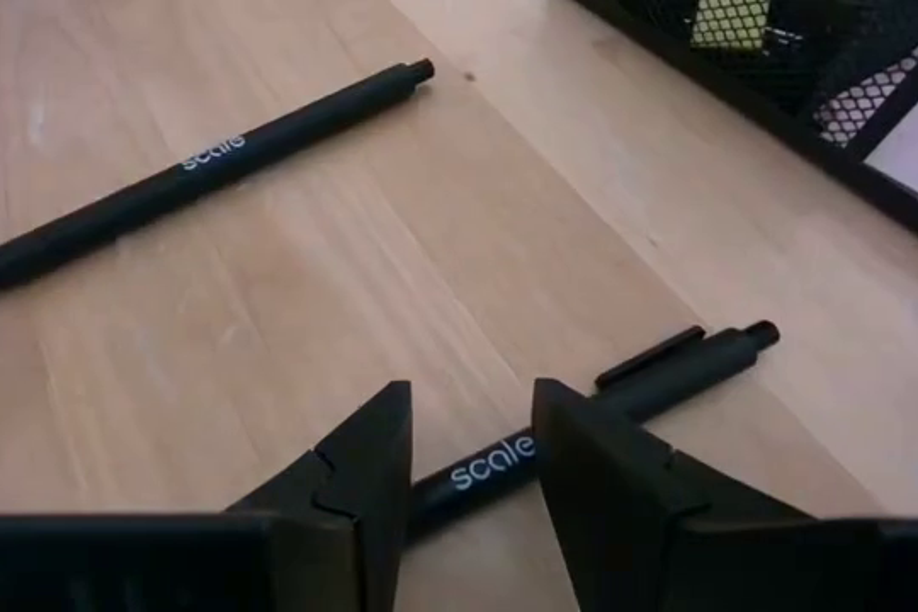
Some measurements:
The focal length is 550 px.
| tool tip to the black pen at <65, 238> | 111 mm |
